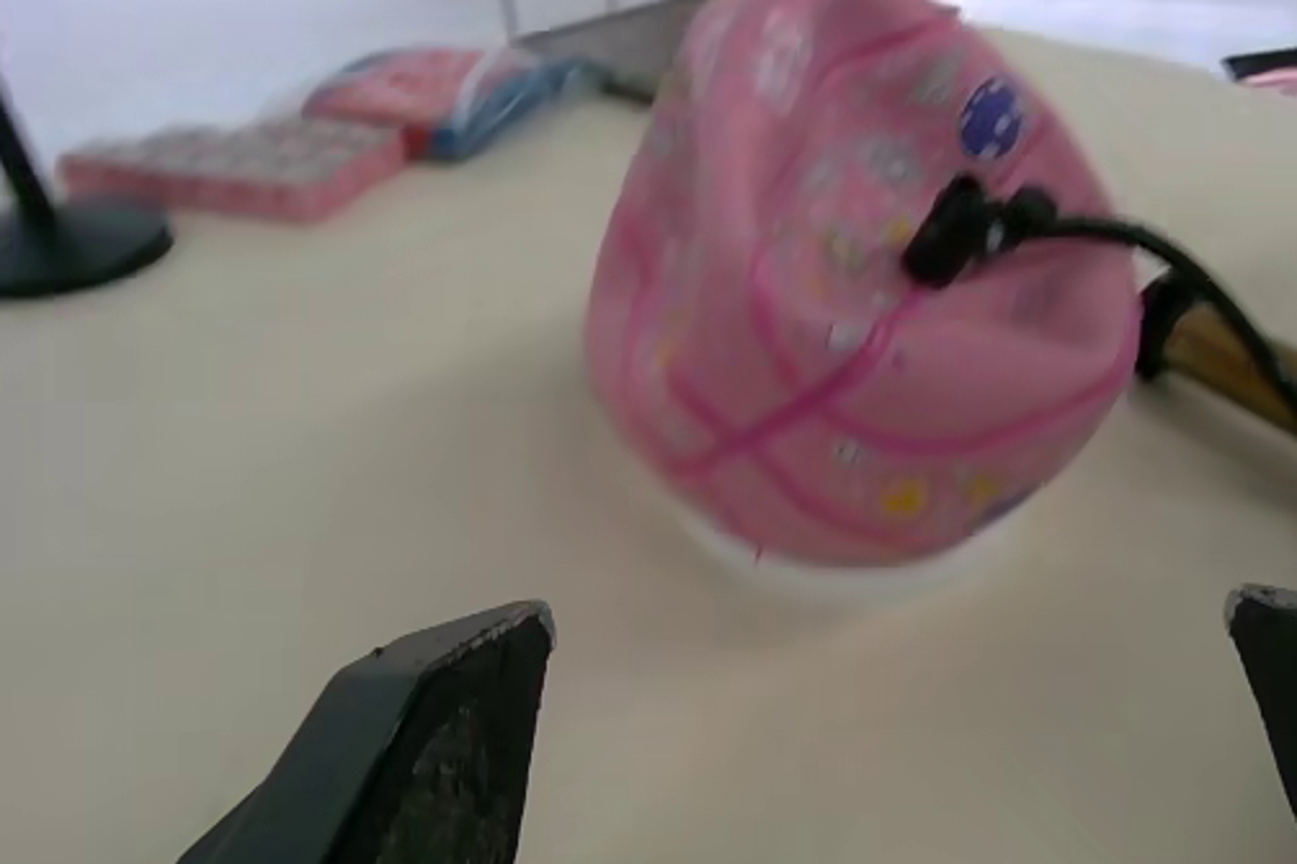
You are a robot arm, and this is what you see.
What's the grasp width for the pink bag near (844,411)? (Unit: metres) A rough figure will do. I'd estimate 0.12 m.
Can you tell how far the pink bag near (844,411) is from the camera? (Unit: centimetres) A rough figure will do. Its depth is about 21 cm.
